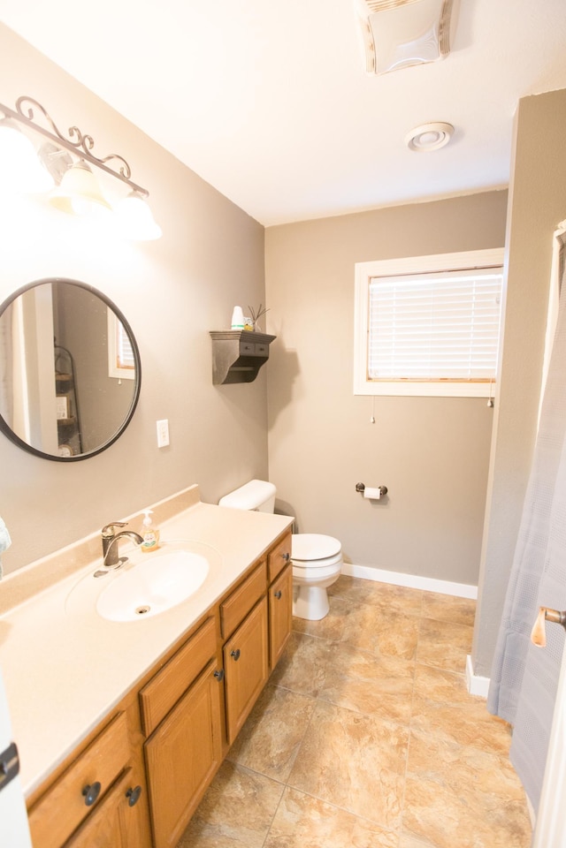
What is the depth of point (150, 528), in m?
1.480
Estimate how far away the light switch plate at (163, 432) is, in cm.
171.9
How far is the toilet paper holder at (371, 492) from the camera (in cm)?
254.3
